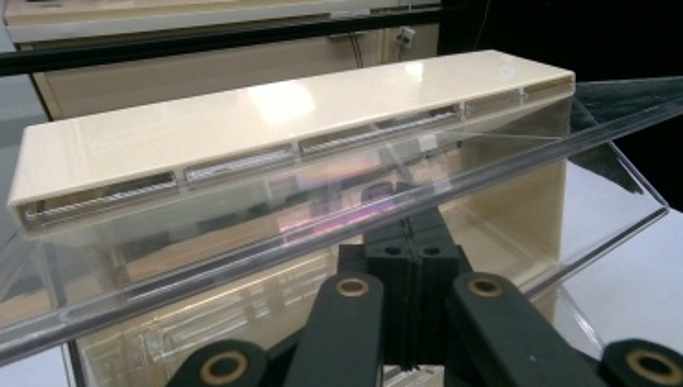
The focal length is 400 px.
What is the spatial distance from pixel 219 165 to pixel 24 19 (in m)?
1.261

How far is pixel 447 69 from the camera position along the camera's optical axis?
0.236 meters

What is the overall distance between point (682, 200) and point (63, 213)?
113.6 centimetres

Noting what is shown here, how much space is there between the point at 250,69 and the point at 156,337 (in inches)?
47.36

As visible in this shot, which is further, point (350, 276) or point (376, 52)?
point (376, 52)

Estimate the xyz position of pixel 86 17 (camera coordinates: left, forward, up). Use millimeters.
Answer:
(677, 1087, 466)

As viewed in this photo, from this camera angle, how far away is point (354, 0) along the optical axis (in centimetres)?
132.5

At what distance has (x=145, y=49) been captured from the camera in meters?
0.927

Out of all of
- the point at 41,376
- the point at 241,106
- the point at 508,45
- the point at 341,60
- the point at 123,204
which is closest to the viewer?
the point at 123,204

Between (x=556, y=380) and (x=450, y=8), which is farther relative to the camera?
(x=450, y=8)

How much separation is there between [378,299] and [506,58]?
0.783 feet

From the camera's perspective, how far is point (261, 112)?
0.588 ft

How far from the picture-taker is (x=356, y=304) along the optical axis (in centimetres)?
6.7

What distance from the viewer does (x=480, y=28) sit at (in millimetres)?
1177

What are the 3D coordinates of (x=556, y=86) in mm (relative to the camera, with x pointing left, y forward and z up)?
(-122, 225, 61)

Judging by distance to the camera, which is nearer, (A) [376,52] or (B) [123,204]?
(B) [123,204]

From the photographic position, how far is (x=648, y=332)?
0.376m

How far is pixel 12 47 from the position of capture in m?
1.052

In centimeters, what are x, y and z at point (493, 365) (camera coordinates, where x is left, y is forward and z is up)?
(-2.1, 5.5, -2.4)

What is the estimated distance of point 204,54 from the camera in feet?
4.061

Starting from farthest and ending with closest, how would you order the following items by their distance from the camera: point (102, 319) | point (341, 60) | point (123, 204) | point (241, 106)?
point (341, 60) > point (241, 106) > point (123, 204) > point (102, 319)

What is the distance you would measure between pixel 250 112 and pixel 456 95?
9.9 cm

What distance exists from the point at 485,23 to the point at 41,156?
1.242 m
